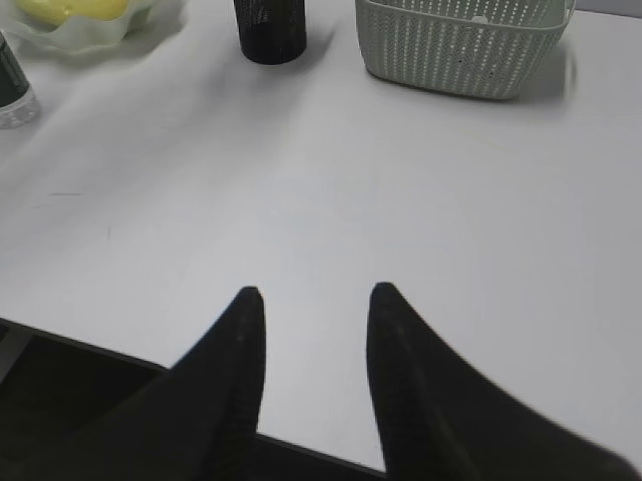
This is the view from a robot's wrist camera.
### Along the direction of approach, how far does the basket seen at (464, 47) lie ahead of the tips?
0.378 metres.

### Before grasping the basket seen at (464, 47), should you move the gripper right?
Yes.

